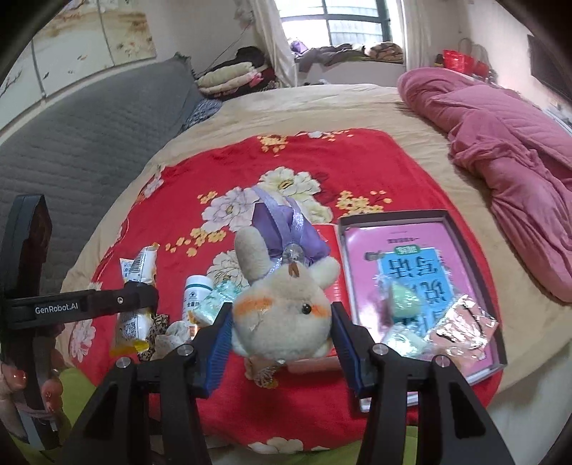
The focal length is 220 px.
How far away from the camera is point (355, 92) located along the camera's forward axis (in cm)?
108.7

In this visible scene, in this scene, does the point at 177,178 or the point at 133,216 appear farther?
the point at 177,178

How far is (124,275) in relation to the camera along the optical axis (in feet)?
0.560

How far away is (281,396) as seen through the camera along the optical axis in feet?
0.736

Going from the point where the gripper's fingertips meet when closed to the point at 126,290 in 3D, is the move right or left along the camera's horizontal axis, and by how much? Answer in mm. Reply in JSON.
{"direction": "left", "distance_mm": 126}

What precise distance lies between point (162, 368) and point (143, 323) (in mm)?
107

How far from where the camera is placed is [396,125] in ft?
2.232

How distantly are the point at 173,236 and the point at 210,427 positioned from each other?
0.400m

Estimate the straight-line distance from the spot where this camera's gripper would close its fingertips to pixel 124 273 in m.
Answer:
0.164

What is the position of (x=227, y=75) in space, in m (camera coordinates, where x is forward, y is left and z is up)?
(1.370, 0.470, 1.468)

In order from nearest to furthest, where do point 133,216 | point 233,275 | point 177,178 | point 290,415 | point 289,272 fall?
point 289,272, point 290,415, point 233,275, point 133,216, point 177,178

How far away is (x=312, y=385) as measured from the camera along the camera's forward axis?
23.1 cm

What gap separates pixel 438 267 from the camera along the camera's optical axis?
295mm

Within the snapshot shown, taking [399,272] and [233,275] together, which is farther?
[233,275]

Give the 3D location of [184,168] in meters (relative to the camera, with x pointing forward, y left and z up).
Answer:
(0.665, 0.343, 0.281)

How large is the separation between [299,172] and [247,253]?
1.499 feet

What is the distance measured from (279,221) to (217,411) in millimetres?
258

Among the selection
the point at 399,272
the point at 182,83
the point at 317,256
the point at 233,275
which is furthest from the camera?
the point at 182,83

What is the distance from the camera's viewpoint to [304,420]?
8.13 inches

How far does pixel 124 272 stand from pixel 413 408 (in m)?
0.359

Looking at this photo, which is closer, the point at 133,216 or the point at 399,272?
the point at 399,272

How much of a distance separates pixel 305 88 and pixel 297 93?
0.184 metres

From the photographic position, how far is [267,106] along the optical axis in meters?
1.080

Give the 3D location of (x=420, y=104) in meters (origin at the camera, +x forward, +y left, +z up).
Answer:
(0.668, -0.601, 0.640)

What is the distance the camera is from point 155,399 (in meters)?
0.239

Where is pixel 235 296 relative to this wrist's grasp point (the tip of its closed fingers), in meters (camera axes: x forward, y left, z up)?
(0.177, 0.071, -0.030)

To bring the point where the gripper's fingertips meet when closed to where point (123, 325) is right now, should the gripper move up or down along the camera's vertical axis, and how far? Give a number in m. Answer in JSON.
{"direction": "down", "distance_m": 0.026}
